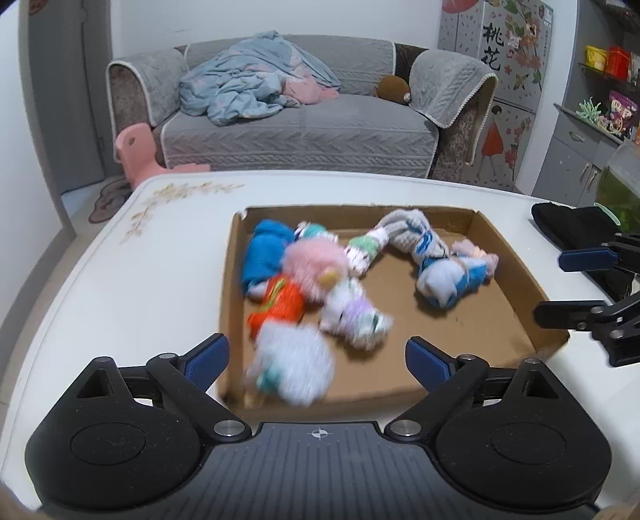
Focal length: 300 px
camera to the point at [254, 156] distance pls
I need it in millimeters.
1107 millimetres.
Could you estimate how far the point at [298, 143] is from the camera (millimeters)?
1092 millimetres.
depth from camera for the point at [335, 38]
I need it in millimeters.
1262 millimetres.
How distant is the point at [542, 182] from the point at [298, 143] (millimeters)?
1333 millimetres.
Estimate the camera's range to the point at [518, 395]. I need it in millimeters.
66 millimetres.
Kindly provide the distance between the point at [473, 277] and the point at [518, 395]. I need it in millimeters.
259 millimetres.
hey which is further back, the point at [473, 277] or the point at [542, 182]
The point at [542, 182].
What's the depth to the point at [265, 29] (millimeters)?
1243 millimetres.
